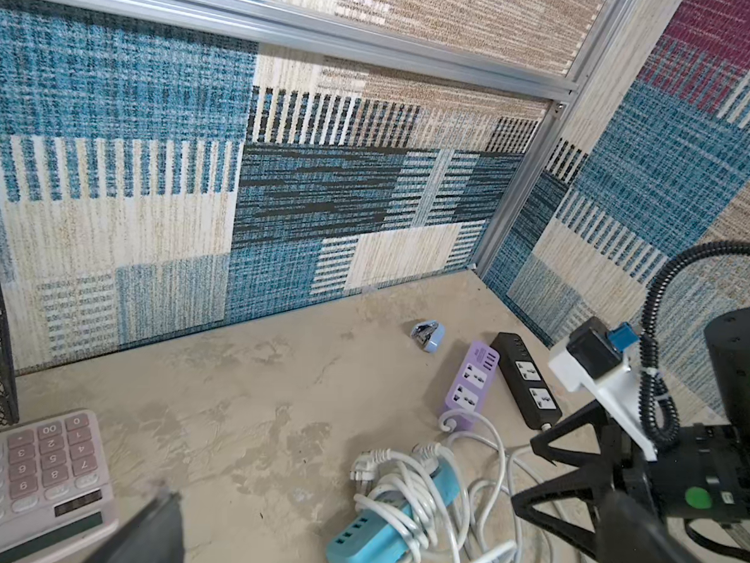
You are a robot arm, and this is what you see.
The planar move that aligns the end effector with the blue power strip is 1.0 in to the left and 11.6 in down.
The distance separating the calculator from the fingertips is 16.8 in.
From where the picture was taken, the blue power strip is about 15.0 in away.
